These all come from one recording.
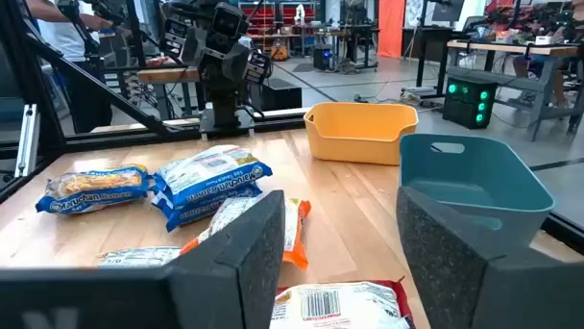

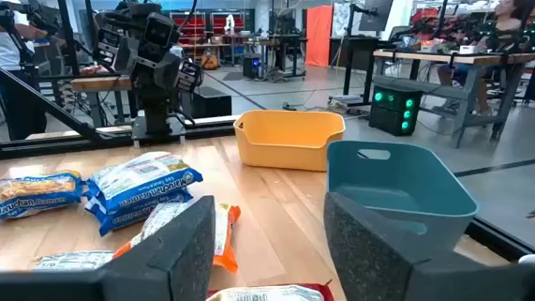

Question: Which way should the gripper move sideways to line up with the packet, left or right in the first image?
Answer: left

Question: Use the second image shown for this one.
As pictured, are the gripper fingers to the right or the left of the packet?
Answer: right

